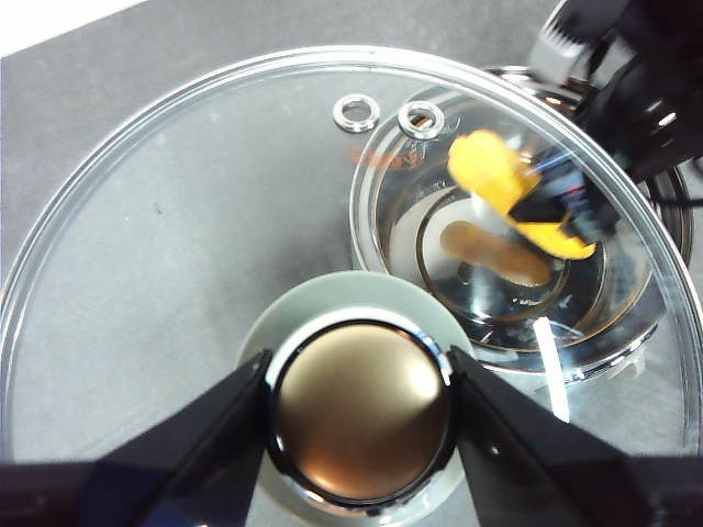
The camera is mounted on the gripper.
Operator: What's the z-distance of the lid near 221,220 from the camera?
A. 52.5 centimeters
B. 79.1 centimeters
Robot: A.
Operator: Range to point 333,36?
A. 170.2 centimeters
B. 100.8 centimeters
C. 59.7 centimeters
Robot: C.
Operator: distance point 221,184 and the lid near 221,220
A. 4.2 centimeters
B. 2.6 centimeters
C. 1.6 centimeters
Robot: A.
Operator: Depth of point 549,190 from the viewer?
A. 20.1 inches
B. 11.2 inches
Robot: B.
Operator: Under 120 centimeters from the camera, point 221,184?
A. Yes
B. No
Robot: A.
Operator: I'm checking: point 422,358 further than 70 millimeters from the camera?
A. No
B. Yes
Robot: B.
